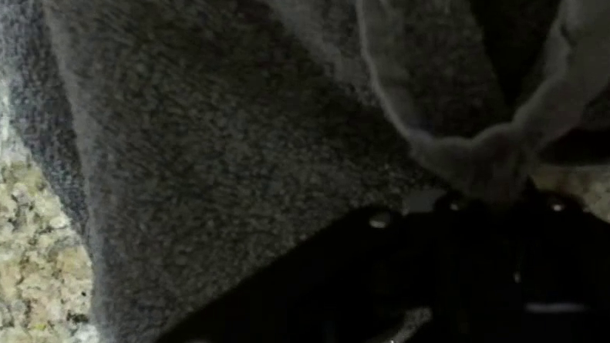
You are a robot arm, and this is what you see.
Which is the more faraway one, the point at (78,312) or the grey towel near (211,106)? The point at (78,312)
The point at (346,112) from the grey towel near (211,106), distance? Approximately 3.7 cm
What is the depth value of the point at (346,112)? Approximately 15.9 cm
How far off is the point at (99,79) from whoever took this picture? Approximately 16.1 cm
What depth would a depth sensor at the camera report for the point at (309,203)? Approximately 16.7 cm
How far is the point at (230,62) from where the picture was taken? Approximately 15.8 cm
